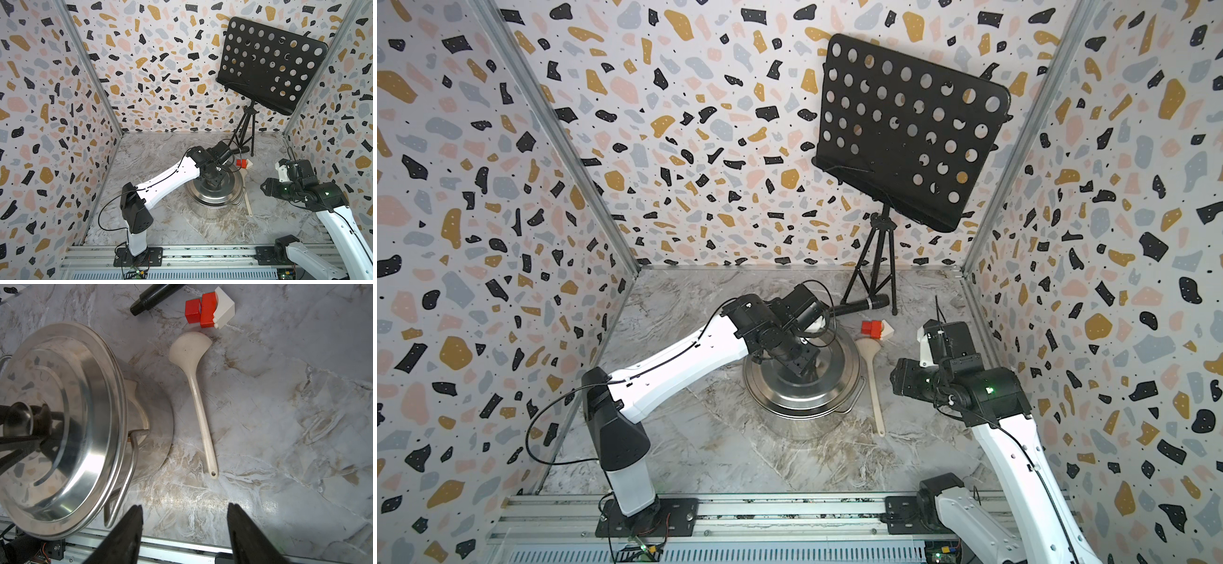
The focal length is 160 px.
closer one (the spot at pixel 196,385, the spot at pixel 52,507)	The spot at pixel 52,507
distance camera to the spoon at pixel 198,400	0.308m
viewer distance to the spot at pixel 335,538	0.250m
the spot at pixel 284,477 depth from viewpoint	0.274m
the spot at pixel 284,477 ↔ the spoon at pixel 198,400 distance	0.201m
how much farther the spot at pixel 124,305 is than the spot at pixel 275,341	0.113m
the spot at pixel 247,421 distance to camera	0.296m
measured distance the spot at pixel 247,421 to the spot at pixel 335,538	0.217m
